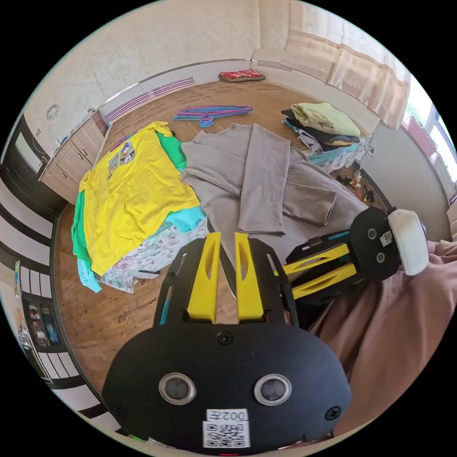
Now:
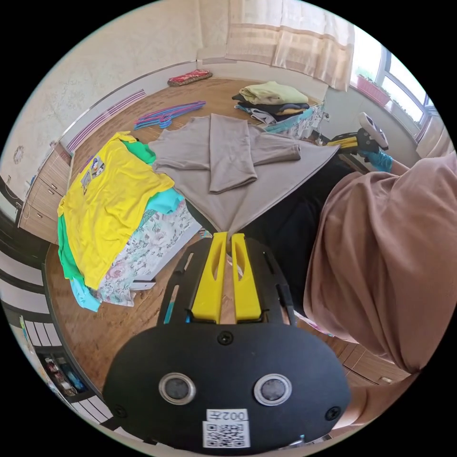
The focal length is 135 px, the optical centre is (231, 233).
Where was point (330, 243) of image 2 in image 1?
[329, 327]
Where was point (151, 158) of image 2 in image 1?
[182, 163]
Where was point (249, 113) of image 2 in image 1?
[296, 133]
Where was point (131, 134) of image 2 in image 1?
[169, 125]
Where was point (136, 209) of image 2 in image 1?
[155, 218]
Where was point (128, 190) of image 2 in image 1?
[151, 192]
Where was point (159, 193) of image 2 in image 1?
[181, 210]
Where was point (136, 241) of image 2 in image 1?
[149, 243]
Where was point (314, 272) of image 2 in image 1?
hidden
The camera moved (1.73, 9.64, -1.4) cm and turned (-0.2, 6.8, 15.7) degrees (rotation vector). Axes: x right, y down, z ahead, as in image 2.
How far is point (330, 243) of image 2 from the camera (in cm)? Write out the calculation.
In image 1: (329, 327)
Lens distortion: too large to triangulate
Depth by eye: about 19.7 cm
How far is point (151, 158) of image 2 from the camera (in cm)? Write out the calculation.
In image 1: (182, 163)
Lens distortion: too large to triangulate
Depth by eye: about 42.1 cm
